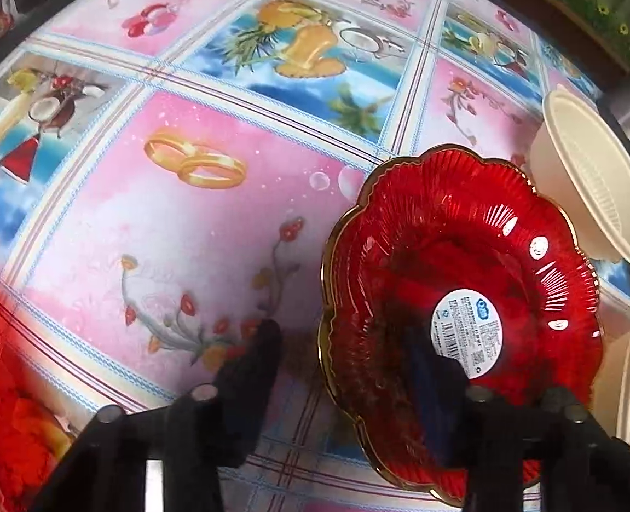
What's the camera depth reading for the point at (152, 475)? 0.099 m
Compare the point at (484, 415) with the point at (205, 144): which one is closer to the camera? the point at (484, 415)
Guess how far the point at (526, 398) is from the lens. 0.138 m
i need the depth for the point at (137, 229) 0.129 m
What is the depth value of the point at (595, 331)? 0.132 m
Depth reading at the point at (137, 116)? 0.146 m
